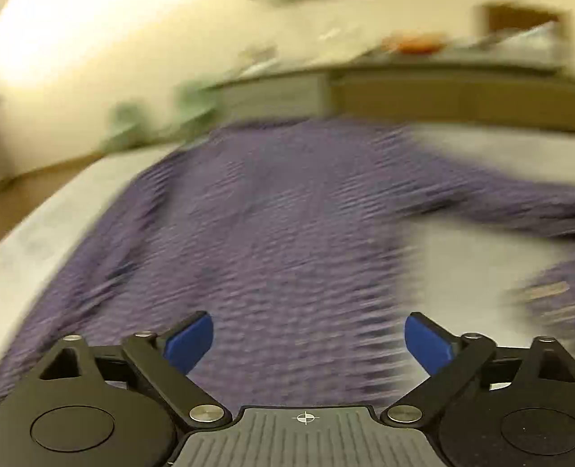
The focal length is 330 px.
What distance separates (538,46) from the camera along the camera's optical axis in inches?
39.37

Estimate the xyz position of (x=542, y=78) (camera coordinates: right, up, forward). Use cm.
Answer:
(104.8, 67.9, 97.5)

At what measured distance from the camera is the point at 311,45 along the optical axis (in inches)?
61.52

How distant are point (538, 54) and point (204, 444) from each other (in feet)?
5.481

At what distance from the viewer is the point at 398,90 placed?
1.260 metres

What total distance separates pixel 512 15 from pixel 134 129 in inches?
99.86

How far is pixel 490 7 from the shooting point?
43.38 inches

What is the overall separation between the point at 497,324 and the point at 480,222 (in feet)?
0.462

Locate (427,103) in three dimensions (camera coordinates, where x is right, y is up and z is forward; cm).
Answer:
(57.8, 55.9, 123.9)

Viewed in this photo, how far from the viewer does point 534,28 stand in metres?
1.034

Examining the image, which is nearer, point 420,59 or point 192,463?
point 192,463

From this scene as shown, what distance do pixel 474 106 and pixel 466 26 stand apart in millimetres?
494

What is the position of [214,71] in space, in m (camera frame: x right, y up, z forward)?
(-0.451, 0.989, 1.831)

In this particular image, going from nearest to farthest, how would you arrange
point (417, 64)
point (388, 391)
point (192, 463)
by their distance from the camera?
1. point (192, 463)
2. point (388, 391)
3. point (417, 64)

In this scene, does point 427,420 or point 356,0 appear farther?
point 356,0

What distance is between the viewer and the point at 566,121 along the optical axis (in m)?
0.996

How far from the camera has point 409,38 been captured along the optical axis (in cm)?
130.0

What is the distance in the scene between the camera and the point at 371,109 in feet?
4.440

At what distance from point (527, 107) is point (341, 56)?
872mm

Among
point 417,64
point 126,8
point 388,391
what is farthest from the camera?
point 126,8

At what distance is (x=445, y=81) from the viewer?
1.154 m

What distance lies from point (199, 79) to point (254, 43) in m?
0.451

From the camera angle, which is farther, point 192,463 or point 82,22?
point 82,22
